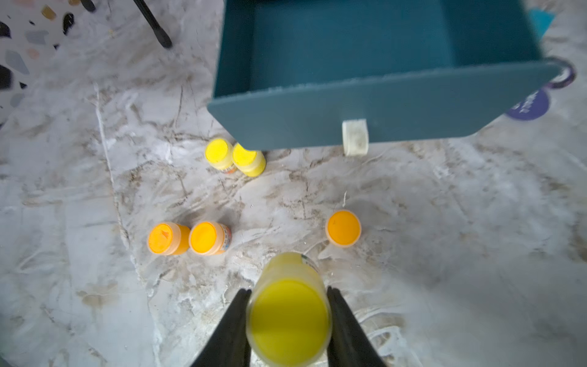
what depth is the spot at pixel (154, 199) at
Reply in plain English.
Close to 279 mm.
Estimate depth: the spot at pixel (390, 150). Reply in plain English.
243 mm from the camera.
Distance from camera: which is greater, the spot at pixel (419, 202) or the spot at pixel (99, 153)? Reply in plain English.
That's the spot at pixel (99, 153).
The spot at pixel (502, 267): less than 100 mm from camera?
No
